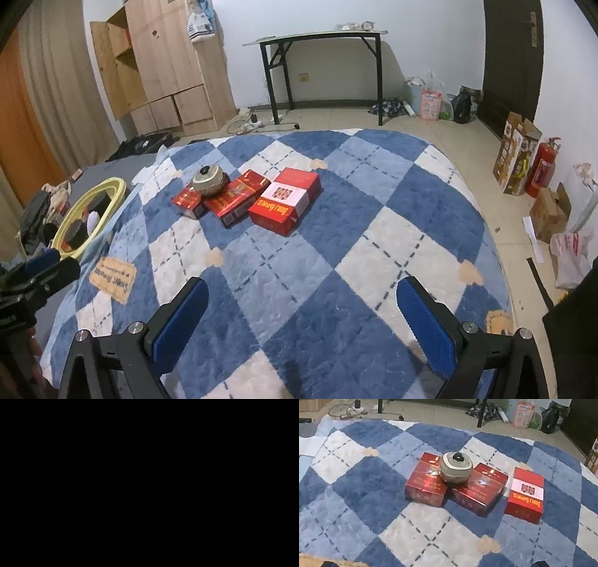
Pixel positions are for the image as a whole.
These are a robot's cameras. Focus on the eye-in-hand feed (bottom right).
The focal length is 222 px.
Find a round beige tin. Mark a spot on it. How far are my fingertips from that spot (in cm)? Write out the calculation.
Where the fingertips would meet: pixel (433, 558), depth ≈ 13.1 cm
Round beige tin: pixel (456, 468), depth ≈ 28.2 cm
Ahead = object depth - fingertip depth = 28.2 - 13.1 = 15.1 cm
Right of the fingertips ≈ 2.9 cm
Down from the fingertips ≈ -7.7 cm
Straight-line distance = √(ahead² + right² + down²) = √(15.1² + 2.9² + (-7.7)²) = 17.2 cm
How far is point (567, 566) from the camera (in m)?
0.253
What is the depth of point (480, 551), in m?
0.260
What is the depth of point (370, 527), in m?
0.260
